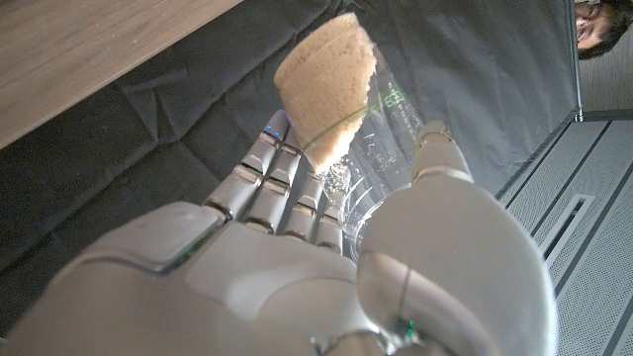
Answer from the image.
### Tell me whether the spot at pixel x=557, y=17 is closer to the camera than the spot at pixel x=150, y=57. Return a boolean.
False

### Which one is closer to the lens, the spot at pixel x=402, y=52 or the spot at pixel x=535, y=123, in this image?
spot at pixel x=402, y=52

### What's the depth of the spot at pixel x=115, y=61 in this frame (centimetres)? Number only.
28.4

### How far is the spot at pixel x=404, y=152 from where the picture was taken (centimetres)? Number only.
10.2

